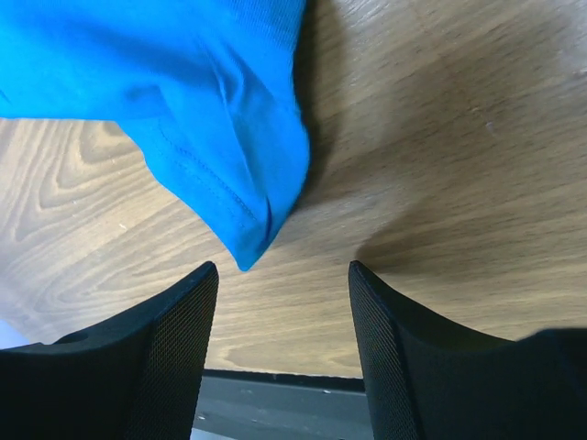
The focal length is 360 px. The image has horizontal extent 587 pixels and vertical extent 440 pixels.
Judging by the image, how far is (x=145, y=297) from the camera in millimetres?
272

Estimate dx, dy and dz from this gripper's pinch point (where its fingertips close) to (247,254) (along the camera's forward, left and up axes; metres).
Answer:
(0.001, 0.014, 0.006)

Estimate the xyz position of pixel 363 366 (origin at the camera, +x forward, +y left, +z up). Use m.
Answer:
(0.117, -0.022, -0.047)

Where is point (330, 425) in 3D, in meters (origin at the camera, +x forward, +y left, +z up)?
(0.266, -0.026, -0.152)

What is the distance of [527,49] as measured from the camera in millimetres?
82

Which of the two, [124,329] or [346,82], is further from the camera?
[346,82]

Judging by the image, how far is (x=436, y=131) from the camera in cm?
10.2

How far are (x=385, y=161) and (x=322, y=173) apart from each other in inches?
0.93

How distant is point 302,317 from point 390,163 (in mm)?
111

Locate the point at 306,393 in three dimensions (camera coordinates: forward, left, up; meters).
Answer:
(0.248, -0.007, -0.119)

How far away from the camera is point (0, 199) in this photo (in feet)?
0.88

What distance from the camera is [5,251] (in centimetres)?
34.9

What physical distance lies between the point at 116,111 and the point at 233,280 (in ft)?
0.35

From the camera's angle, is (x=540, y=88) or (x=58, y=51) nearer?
(x=540, y=88)

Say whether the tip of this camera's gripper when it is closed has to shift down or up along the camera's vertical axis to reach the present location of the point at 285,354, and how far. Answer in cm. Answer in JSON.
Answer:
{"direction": "down", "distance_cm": 6.6}

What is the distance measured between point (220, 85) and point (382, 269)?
9.2 cm

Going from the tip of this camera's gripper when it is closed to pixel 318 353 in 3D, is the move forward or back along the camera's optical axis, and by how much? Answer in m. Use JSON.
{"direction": "forward", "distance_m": 0.065}

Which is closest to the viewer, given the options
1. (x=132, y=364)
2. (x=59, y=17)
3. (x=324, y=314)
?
(x=132, y=364)

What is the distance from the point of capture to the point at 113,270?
0.872 ft

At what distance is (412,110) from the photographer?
0.10 meters

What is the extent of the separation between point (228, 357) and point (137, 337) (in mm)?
220

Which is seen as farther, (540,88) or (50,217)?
(50,217)

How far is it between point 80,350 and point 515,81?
109mm

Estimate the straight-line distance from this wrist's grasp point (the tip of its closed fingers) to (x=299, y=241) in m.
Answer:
0.02

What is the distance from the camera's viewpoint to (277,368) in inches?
9.99

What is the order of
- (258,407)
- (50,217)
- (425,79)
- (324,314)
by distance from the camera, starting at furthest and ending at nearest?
(258,407), (50,217), (324,314), (425,79)

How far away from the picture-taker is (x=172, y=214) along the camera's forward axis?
18.5 cm
